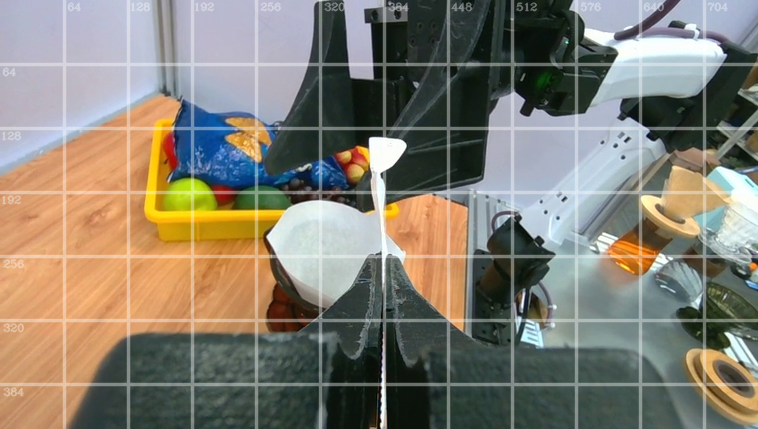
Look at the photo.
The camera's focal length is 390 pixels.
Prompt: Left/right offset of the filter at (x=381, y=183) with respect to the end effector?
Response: Left by 0.1 centimeters

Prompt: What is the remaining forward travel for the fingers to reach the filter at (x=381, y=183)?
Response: Approx. 4.8 centimeters

